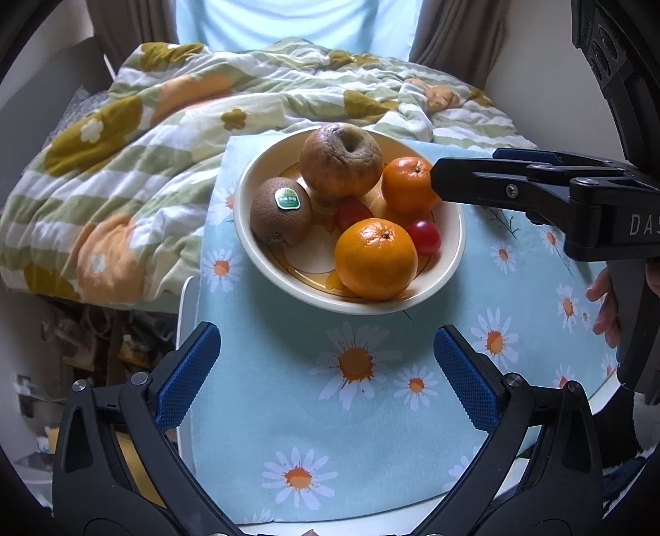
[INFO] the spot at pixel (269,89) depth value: 65.5 cm
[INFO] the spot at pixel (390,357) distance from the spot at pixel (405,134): 47.7 cm
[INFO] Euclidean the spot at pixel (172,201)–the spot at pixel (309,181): 36.6 cm
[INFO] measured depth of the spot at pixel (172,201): 42.1 cm
